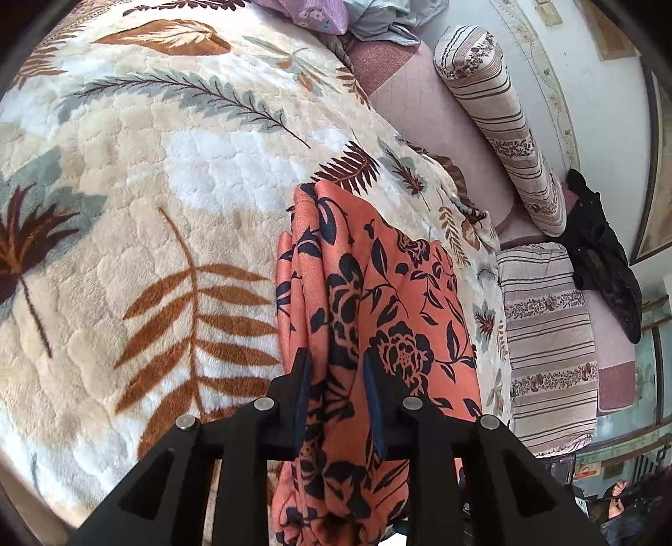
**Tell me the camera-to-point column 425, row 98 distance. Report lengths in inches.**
~17.1 inches

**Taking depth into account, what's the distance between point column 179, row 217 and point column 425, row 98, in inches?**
~22.5 inches

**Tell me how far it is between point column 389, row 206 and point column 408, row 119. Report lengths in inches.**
~12.9 inches

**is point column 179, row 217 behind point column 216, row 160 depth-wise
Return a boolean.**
False

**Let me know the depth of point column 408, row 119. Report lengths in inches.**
~18.8 inches

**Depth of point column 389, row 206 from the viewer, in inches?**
~12.9 inches

